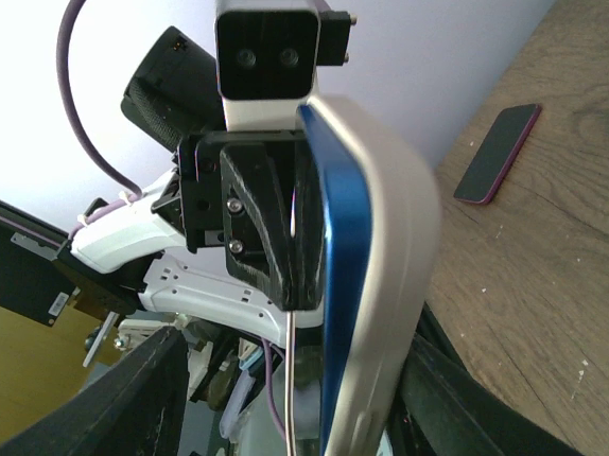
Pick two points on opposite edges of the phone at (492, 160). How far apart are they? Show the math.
Actual span ≈ 14.7 cm
Edge pixels: (469, 202), (523, 105)
Span in pixels = √((523 - 469)² + (202 - 105)²) = 111 px
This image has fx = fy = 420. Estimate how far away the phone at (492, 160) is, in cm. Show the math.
Depth = focal length × actual span / span in pixels = 420 × 14.7 / 111 = 55.6 cm
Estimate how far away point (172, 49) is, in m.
0.253
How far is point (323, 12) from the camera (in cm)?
17.4
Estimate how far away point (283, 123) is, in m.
0.203
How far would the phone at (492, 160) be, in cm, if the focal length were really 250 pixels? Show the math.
Depth = focal length × actual span / span in pixels = 250 × 14.7 / 111 = 33.1 cm
